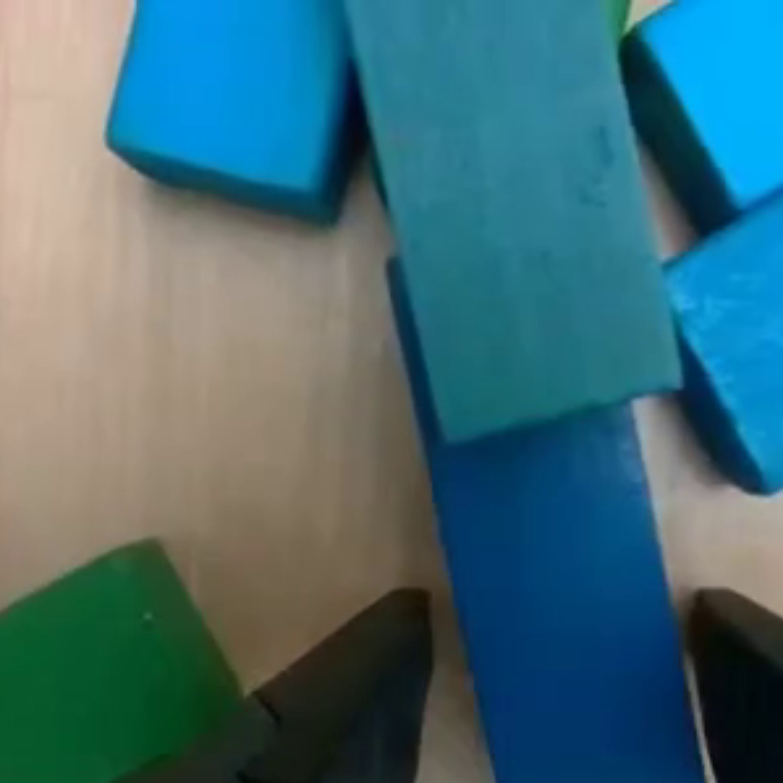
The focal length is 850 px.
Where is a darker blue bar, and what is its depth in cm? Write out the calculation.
Position in the image: (572, 629)
Edges: (451, 567), (654, 526)
Apparent span = sqrt((654 - 451)^2 + (567 - 526)^2) = 207 px
True span ≈ 2.2 cm
Distance = focal length * true span / apparent span = 850 * 2.2 / 207 = 9.0 cm
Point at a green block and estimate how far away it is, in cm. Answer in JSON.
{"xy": [3, 695], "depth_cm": 8.9}
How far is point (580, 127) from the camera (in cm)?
7.3
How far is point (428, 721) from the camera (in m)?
0.104
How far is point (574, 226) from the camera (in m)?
0.074
